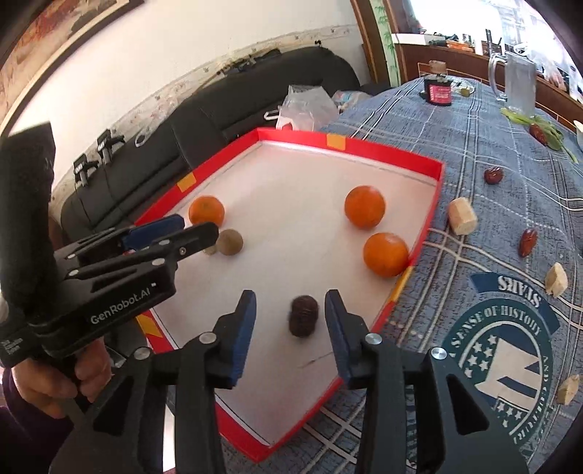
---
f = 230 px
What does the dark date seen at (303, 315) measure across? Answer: 1.8 cm
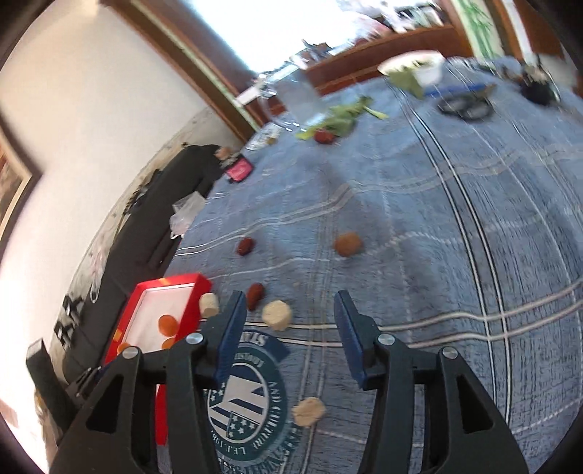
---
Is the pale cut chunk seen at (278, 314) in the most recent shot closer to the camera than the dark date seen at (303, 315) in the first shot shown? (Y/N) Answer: N
